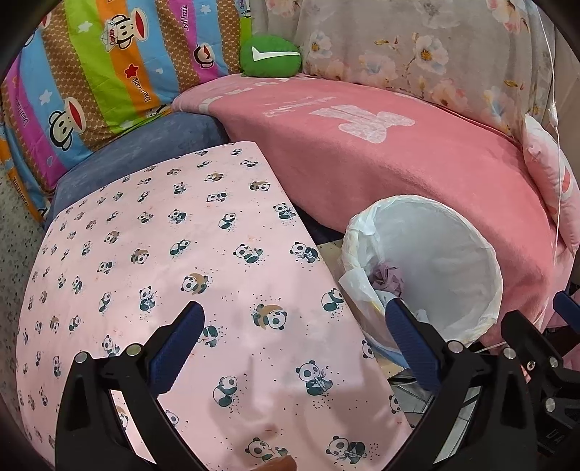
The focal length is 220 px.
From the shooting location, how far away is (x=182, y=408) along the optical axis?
148 millimetres

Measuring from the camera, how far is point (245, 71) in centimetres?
98.3

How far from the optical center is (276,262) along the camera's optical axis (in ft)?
0.870

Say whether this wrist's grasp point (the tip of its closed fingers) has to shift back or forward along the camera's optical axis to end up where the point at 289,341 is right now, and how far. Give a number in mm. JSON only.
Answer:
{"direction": "forward", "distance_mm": 72}

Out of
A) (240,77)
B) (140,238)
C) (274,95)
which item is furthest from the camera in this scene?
(240,77)

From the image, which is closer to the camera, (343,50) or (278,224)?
(278,224)

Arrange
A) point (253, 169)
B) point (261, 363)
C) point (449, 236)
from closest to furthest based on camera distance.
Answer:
point (261, 363) → point (449, 236) → point (253, 169)

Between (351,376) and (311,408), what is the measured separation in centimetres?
4.8

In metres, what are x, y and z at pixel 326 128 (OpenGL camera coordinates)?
(0.068, 0.235, -0.439)

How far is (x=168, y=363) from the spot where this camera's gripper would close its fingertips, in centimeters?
8.2

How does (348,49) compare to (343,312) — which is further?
(348,49)

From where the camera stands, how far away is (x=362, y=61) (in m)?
0.770

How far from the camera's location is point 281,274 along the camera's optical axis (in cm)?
25.4

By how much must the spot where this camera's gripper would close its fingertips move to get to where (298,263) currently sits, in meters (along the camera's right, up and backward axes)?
(0.004, 0.003, -0.133)

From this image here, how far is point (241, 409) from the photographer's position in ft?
0.509

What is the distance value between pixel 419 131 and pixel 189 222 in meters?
0.566

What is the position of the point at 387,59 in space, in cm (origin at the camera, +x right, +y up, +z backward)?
(40.5, 78.1, -68.6)

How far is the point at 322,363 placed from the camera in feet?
0.610

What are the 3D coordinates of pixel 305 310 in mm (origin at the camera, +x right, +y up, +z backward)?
(11, -76, -224)

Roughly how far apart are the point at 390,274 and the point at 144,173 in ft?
1.929

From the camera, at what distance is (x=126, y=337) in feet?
0.625

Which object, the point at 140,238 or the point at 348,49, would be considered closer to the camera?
the point at 140,238

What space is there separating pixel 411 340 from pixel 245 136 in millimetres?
674

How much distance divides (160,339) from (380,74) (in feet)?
3.754

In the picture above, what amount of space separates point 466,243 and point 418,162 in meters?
0.174

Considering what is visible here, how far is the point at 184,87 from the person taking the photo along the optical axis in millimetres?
824

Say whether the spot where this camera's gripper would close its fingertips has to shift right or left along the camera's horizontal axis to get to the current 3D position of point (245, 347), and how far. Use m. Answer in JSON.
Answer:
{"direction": "left", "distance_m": 0.049}
